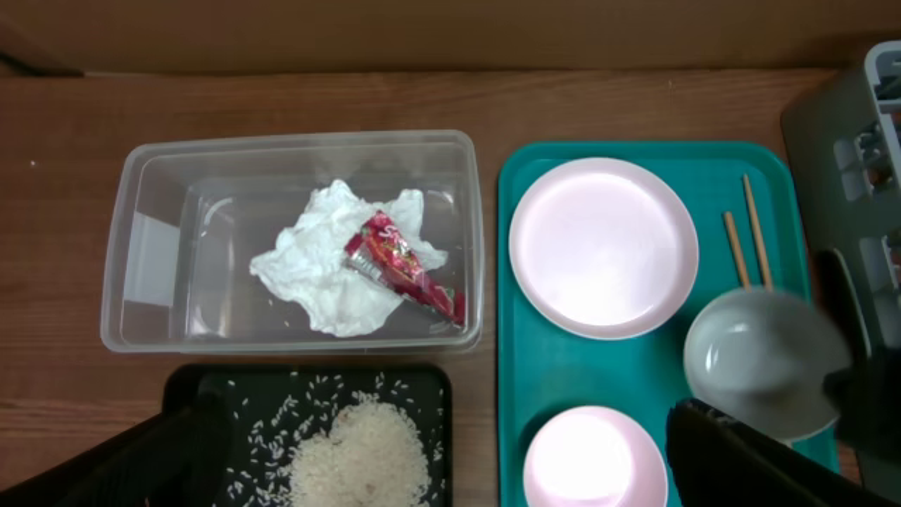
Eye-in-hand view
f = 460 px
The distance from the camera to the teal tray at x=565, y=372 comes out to four hundred forty-nine millimetres.
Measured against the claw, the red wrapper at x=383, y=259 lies left.
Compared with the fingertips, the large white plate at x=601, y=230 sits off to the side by one hundred fifty-six millimetres right.
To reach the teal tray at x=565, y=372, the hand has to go right.
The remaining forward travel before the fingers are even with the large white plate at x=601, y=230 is three hundred sixty-nine millimetres.
